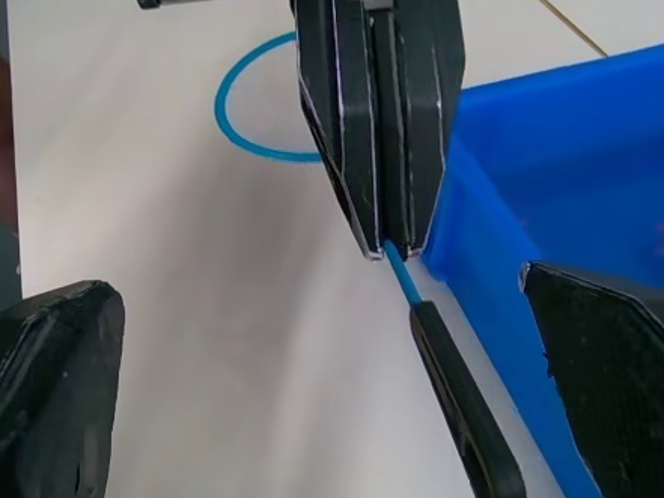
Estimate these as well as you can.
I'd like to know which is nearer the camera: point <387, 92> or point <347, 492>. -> Point <387, 92>
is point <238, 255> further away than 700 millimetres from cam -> No
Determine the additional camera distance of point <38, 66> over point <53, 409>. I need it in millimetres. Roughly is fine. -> 380 millimetres
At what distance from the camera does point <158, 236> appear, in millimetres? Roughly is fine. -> 335 millimetres
